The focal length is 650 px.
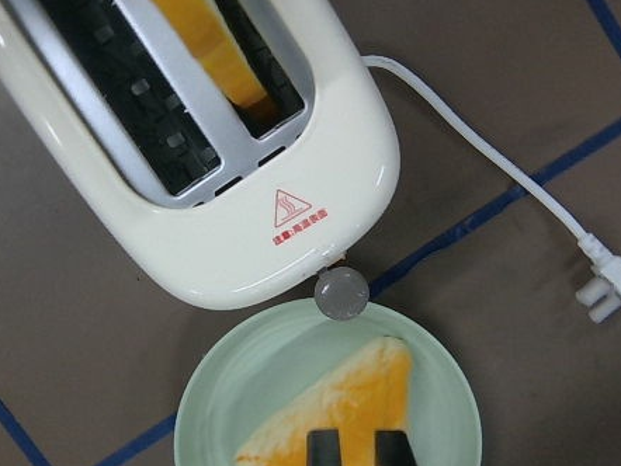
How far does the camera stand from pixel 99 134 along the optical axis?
26.9 centimetres

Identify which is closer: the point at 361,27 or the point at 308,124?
the point at 308,124

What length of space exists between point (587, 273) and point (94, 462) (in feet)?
1.160

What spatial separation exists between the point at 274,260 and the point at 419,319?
0.191m

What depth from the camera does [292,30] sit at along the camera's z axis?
0.262 m

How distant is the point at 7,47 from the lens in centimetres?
25.9

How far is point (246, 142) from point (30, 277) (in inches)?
9.09

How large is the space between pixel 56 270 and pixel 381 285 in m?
0.213

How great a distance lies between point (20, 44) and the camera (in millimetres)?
260

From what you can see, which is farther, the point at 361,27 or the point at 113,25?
the point at 361,27

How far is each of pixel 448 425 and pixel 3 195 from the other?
327mm

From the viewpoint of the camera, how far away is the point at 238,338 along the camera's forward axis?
1.355 feet

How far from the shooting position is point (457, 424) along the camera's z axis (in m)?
0.427

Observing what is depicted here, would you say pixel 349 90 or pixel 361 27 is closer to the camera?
pixel 349 90

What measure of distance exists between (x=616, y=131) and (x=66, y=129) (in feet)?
1.113

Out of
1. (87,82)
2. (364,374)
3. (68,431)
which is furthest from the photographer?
(68,431)

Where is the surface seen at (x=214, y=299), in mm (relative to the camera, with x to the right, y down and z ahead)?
(-41, 28, 276)

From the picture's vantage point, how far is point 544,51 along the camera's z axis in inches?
16.54

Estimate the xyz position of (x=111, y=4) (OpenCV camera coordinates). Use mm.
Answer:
(-83, -96, 274)

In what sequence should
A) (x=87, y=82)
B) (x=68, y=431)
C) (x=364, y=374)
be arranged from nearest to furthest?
(x=87, y=82)
(x=364, y=374)
(x=68, y=431)

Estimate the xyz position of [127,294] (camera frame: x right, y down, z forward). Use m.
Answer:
(-0.121, 0.040, 0.429)

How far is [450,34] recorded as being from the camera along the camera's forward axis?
0.418 m

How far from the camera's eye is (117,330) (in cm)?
43.2
